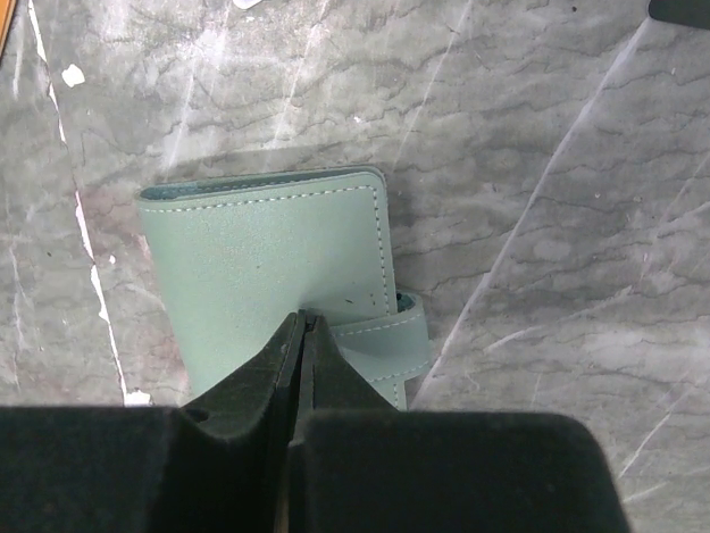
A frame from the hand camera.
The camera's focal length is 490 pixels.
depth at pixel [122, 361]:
7 inches.
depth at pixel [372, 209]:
6 inches.
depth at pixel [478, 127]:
5 inches.
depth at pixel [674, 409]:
7 inches.
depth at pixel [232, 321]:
6 inches.
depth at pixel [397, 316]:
6 inches.
